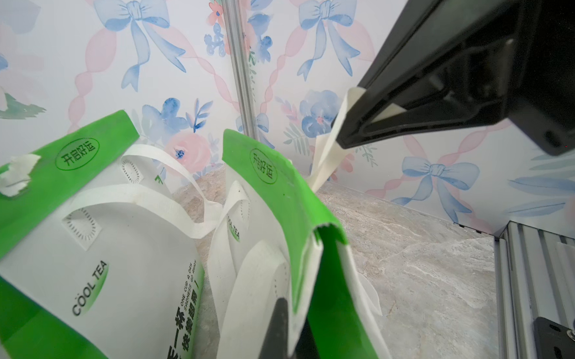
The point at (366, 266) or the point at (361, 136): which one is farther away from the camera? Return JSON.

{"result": "point at (366, 266)"}

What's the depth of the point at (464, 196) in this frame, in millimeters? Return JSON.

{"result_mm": 477}

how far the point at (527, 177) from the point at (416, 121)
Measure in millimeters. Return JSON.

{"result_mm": 476}

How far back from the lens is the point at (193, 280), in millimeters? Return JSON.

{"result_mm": 330}

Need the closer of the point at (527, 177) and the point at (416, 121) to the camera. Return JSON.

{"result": "point at (416, 121)"}

